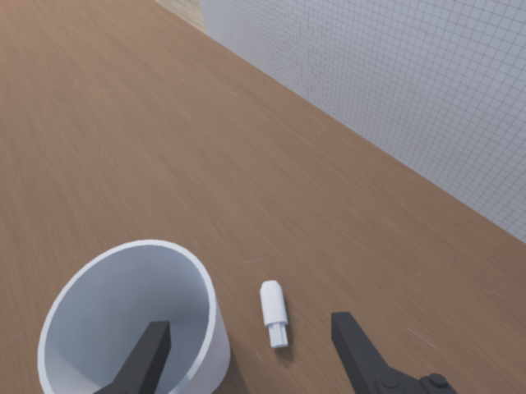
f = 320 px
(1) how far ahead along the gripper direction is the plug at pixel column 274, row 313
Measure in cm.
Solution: 9.2 cm.
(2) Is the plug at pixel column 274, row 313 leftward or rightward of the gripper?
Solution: My answer: right.
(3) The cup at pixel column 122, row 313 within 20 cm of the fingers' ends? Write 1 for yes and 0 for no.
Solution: 1
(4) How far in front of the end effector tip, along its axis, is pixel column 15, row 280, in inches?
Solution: Around 6.3 in to go.
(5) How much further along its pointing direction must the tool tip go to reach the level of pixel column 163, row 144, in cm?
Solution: 25.9 cm more.
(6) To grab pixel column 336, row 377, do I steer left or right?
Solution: Going by the photo, right.
